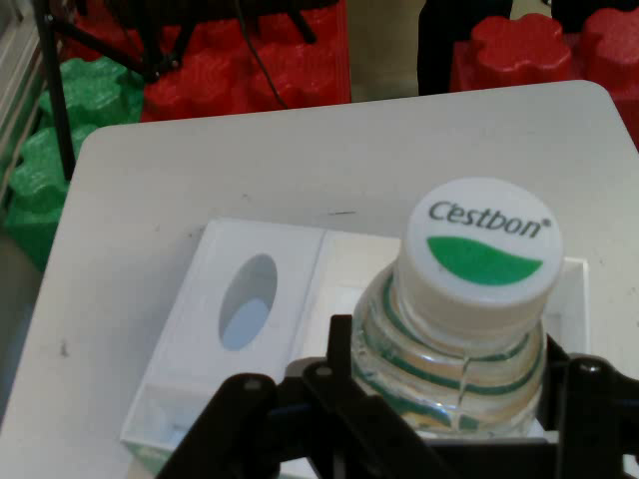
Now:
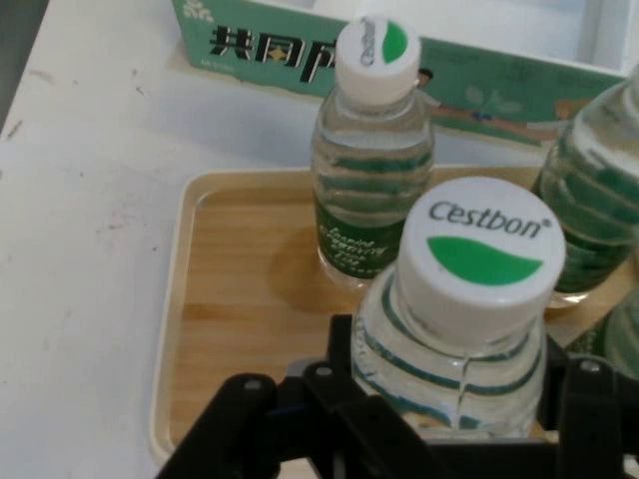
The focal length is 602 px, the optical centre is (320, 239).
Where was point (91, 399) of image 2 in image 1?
out of view
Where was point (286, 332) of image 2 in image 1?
out of view
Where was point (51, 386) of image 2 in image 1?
out of view
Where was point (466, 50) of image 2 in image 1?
out of view
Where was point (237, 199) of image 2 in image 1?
out of view
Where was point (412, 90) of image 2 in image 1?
out of view
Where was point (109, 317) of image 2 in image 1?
out of view
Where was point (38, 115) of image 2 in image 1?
out of view
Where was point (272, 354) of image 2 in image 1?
out of view
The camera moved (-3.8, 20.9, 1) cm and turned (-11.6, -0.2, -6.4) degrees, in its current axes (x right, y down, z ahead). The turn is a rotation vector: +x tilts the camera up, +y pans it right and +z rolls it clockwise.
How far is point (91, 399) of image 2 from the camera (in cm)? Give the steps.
Match in image 1: out of view, so can't triangulate
Depth by eye ~ 36.7 cm
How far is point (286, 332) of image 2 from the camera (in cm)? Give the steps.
Match in image 1: out of view, so can't triangulate
Depth by eye ~ 37.7 cm
